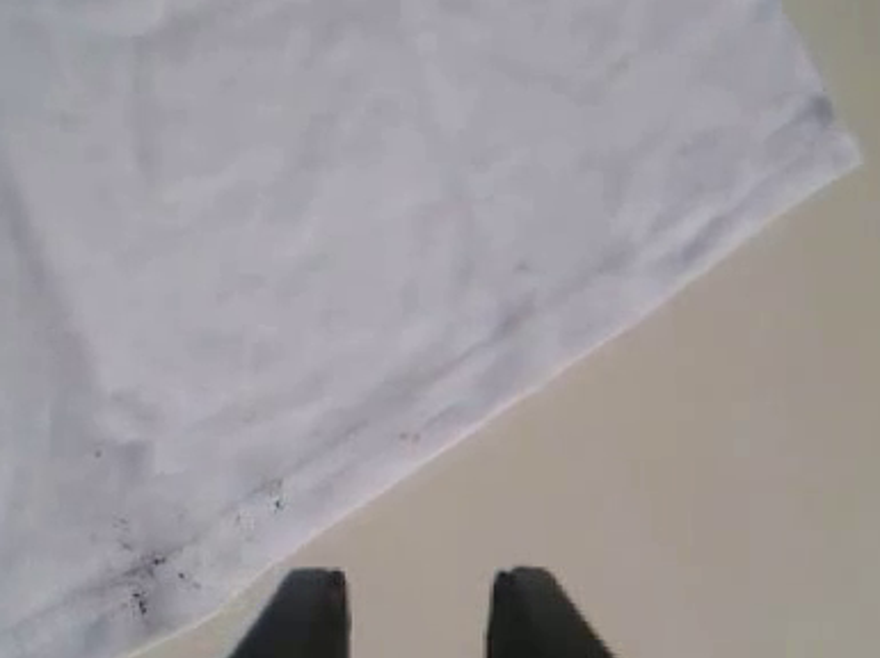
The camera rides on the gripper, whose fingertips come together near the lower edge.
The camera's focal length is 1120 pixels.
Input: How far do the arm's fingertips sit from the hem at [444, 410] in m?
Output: 0.204
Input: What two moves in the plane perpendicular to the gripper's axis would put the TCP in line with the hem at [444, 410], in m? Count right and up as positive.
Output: (0.010, -0.059)
